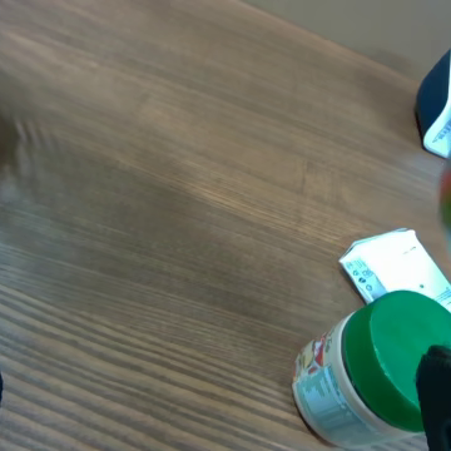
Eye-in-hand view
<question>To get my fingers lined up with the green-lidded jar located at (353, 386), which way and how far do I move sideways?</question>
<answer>Right by 7.0 centimetres.</answer>
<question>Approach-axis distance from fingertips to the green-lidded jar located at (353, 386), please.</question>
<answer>7.2 centimetres.</answer>
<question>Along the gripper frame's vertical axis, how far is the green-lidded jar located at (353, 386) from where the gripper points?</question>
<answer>Down by 8.4 centimetres.</answer>
